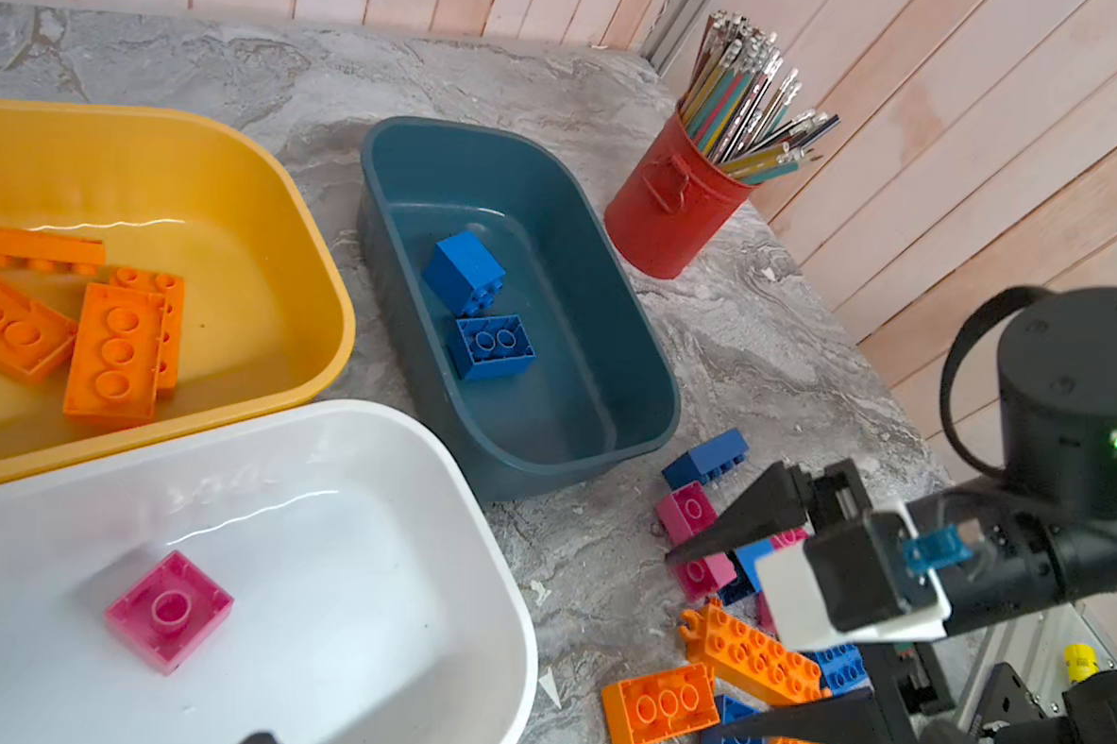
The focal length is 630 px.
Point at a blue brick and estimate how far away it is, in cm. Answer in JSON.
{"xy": [461, 276], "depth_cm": 41.2}
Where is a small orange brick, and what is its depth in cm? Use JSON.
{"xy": [662, 704], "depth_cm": 35.5}
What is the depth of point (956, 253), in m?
0.703
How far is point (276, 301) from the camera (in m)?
0.359
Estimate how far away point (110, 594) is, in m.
0.264
